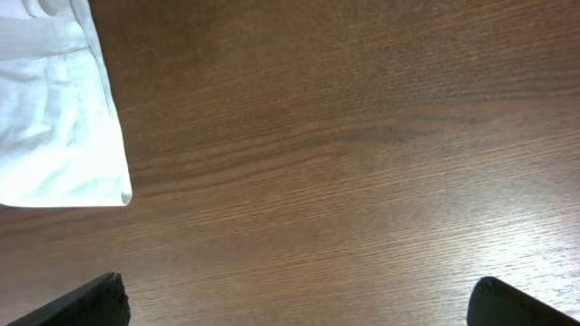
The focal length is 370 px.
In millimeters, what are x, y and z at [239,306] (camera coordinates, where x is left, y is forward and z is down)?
(39, 289, 112)

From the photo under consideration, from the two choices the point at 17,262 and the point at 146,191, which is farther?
the point at 17,262

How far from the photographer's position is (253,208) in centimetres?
27.2

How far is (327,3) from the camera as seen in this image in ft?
0.785

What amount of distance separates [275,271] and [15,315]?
23.0cm

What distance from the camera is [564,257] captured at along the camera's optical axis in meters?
0.252

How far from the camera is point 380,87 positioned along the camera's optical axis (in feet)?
0.805

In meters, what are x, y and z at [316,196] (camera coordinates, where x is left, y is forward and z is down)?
(-0.019, 0.265, 0.024)

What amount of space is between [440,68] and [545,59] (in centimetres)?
6.6

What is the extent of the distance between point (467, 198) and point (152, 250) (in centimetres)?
23.7

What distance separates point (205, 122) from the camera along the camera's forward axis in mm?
264

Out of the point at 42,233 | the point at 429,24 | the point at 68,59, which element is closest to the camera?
the point at 429,24

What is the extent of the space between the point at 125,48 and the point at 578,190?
1.077ft

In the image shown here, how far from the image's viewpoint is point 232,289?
28.7 cm

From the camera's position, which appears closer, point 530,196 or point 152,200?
point 530,196

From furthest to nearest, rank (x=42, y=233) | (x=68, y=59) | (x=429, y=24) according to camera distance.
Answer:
(x=42, y=233) > (x=68, y=59) > (x=429, y=24)

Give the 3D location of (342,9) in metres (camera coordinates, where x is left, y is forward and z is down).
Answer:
(-0.035, 0.239, -0.101)

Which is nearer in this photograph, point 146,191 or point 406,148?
point 406,148

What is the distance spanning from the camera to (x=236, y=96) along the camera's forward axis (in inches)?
10.15

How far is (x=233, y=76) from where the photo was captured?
25.5 cm

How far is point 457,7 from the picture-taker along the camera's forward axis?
9.07 inches

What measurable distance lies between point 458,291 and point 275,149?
0.553 feet

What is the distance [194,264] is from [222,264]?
23mm
